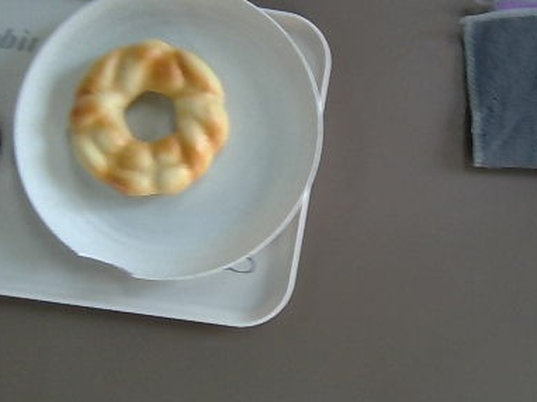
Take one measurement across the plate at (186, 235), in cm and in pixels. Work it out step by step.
Physical span ≈ 20.1 cm
Edge pixels: (14, 130), (321, 130)
Span in the image = 321 - 14 = 307 px
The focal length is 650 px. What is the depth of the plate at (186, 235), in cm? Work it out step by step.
Depth = focal length · physical span / span in the image = 650 · 20.1 / 307 = 42.6 cm
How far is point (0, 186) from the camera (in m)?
0.45
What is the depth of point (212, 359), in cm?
45.4
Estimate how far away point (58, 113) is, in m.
0.44
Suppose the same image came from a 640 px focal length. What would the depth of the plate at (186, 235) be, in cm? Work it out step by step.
Depth = focal length · physical span / span in the image = 640 · 20.1 / 307 = 41.9 cm
